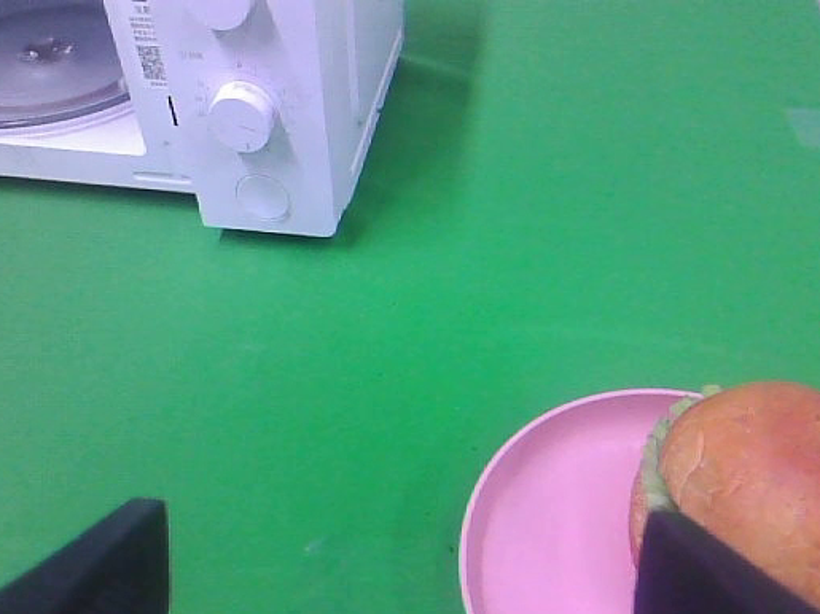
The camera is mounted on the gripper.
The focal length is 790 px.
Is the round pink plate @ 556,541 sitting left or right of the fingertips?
Right
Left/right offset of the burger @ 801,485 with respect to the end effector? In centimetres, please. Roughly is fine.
Right 14 centimetres
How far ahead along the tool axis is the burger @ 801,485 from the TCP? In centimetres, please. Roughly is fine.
15 centimetres
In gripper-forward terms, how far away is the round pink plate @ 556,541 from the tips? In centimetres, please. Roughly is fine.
23 centimetres
